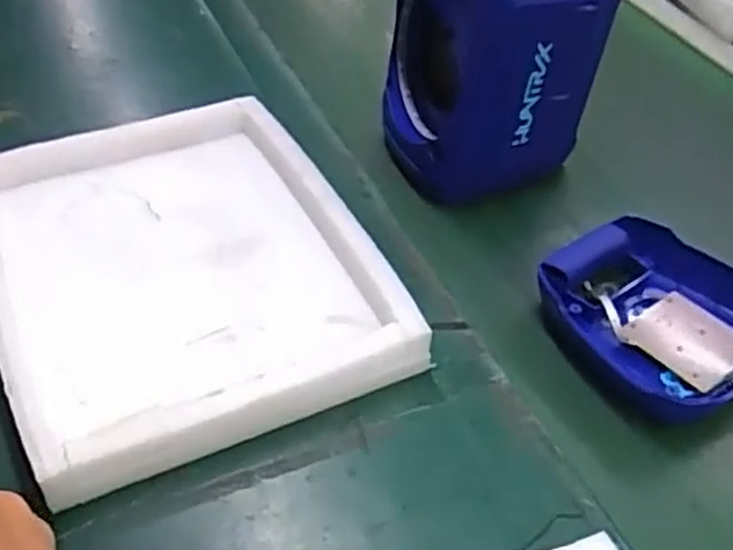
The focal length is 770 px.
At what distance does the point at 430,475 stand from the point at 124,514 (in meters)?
0.20

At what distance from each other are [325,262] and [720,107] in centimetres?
57.6

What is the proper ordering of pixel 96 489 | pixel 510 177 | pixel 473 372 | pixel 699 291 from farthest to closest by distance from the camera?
pixel 510 177
pixel 699 291
pixel 473 372
pixel 96 489

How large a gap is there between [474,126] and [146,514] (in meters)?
0.43

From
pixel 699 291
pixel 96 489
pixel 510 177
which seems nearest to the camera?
pixel 96 489

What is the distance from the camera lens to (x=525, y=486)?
517mm

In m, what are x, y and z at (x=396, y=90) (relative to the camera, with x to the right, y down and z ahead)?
(0.031, -0.191, 0.805)

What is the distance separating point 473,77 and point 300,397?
1.110ft

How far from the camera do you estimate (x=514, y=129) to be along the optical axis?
0.69 metres

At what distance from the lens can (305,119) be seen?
0.82 metres

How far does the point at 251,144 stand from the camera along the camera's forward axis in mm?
720

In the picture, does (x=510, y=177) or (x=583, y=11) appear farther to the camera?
(x=510, y=177)

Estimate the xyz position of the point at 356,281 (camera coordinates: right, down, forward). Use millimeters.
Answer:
(-8, 6, 609)

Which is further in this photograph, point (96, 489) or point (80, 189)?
point (80, 189)

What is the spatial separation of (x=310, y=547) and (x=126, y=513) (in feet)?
0.41

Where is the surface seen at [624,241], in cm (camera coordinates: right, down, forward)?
(22.3, -2.9, 66.9)

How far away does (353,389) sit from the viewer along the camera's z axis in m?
0.55

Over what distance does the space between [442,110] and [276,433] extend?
36.8 centimetres

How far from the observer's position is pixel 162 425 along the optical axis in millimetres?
490

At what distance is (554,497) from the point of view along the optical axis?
511mm

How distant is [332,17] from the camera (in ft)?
3.63

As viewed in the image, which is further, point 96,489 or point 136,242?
point 136,242

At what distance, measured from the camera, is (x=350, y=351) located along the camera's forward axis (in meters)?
0.54
